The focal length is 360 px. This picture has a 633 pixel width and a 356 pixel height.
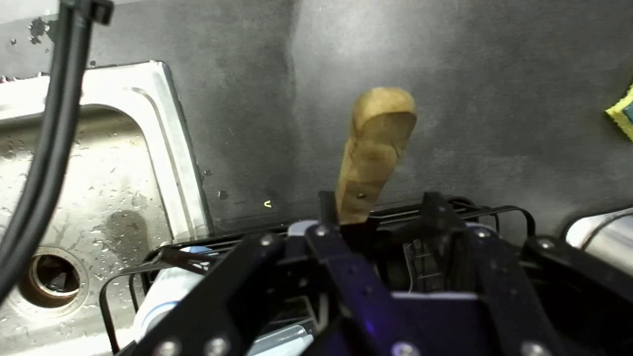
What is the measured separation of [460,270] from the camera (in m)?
0.12

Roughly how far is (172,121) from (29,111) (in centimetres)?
13.9

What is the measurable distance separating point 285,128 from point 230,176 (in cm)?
8.4

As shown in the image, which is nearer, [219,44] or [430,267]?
[219,44]

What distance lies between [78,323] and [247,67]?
1.580 feet

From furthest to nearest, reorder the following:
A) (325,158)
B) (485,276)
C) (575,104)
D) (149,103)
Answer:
1. (575,104)
2. (325,158)
3. (149,103)
4. (485,276)

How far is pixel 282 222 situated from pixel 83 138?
12.08 inches

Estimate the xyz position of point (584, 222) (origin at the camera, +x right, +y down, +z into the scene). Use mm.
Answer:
(361, 60, 489)

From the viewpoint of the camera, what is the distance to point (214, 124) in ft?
1.33

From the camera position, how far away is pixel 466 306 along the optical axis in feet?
0.31

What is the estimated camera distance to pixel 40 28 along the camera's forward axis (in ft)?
1.18

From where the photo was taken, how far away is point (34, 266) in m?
0.56

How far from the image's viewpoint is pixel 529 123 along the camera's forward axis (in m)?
0.46

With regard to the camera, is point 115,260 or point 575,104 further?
point 115,260

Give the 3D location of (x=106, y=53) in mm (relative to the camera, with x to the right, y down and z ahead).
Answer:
(-217, -128, 374)

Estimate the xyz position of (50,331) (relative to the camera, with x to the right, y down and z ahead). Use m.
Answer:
(-0.407, 0.234, 0.556)

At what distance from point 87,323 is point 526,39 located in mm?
734

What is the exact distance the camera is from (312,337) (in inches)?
11.41

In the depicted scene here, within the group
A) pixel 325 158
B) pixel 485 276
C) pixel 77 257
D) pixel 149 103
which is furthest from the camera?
pixel 77 257

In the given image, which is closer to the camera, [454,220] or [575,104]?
[454,220]

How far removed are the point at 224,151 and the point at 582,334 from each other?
366 mm

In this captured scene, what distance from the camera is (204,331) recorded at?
81 mm

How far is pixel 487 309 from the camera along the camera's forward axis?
0.09 meters
